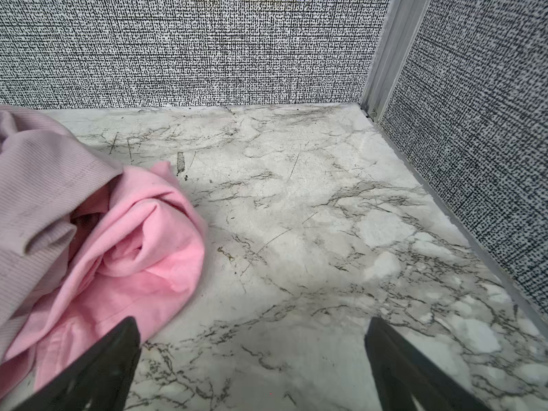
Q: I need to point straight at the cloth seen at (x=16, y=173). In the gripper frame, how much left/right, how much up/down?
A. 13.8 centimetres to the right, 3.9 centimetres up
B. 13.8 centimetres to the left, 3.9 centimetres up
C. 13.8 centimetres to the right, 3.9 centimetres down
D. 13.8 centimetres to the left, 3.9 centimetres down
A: B
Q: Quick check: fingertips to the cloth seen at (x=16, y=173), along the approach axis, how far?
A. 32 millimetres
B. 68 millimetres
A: B
